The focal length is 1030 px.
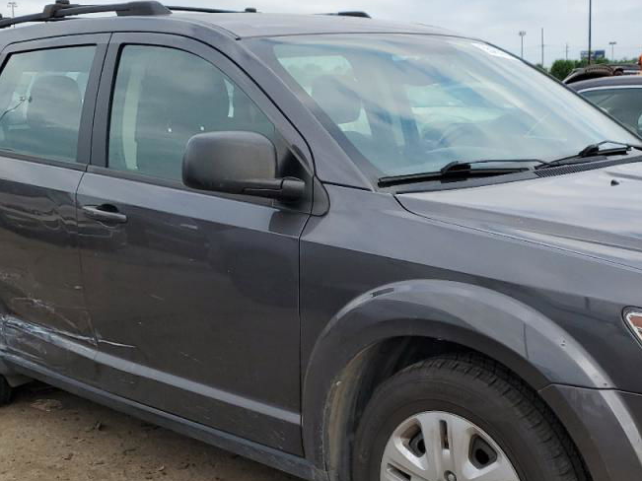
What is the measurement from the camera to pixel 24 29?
15.7ft

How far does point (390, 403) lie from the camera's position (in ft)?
9.50

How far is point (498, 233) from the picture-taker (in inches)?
109

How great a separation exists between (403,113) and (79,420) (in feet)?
7.83

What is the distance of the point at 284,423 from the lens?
331cm

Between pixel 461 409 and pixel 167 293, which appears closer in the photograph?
pixel 461 409

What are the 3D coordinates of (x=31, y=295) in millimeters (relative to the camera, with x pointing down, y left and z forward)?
(231, 1193, 4391)

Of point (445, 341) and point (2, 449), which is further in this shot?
point (2, 449)

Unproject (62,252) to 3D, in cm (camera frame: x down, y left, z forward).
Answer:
(5, 100, 412)

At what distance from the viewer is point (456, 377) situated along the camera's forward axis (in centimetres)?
272

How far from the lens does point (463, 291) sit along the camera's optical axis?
2.72 metres

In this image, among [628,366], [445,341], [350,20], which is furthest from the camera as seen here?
[350,20]

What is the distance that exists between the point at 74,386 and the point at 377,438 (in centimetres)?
178

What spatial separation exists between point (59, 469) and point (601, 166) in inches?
98.4

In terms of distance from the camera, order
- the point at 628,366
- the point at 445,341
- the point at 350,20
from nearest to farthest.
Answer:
the point at 628,366
the point at 445,341
the point at 350,20

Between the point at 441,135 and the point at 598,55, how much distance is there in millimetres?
43522

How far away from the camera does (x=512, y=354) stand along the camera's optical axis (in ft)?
8.43

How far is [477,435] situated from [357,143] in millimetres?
1045

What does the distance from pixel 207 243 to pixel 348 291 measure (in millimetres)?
638

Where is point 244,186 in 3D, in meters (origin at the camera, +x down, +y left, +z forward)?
(-0.16, 0.23, 3.16)

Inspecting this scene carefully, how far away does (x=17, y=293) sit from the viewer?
14.7 ft

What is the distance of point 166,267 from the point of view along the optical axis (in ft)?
11.9

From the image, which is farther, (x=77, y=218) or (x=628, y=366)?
(x=77, y=218)
